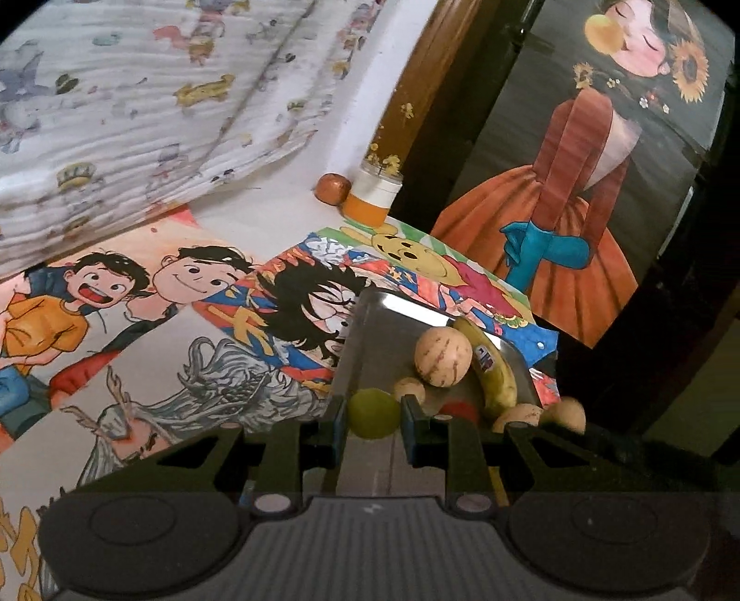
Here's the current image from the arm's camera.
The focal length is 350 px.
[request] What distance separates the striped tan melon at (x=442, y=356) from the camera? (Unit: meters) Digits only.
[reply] 0.285
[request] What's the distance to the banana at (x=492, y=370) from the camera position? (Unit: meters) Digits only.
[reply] 0.316
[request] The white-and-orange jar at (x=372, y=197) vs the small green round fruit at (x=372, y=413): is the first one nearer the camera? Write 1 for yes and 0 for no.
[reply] 0
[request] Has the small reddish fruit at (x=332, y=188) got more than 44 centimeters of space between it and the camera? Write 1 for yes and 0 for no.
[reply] 1
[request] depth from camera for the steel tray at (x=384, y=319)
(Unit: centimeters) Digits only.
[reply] 36.2
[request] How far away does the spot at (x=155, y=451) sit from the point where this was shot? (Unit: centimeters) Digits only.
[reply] 14.7
